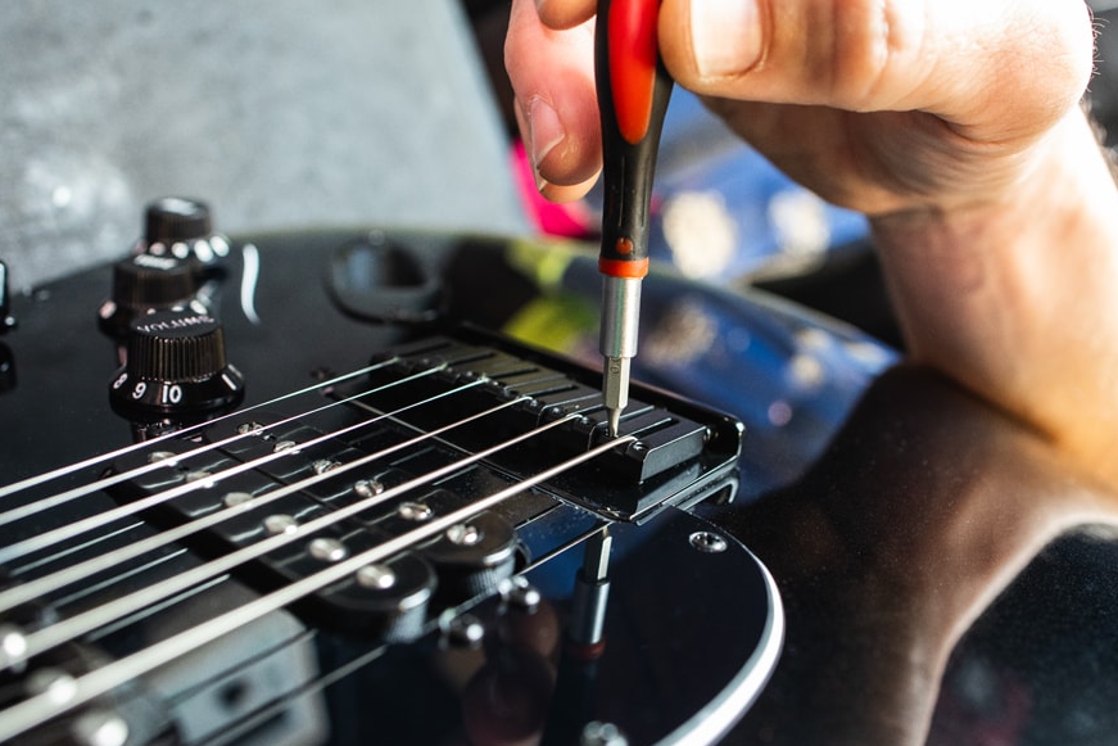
the numbered control knob seen at x=175, y=369 breadth (m): 0.022
the numbered control knob seen at x=175, y=369 distance from lens (m): 0.252
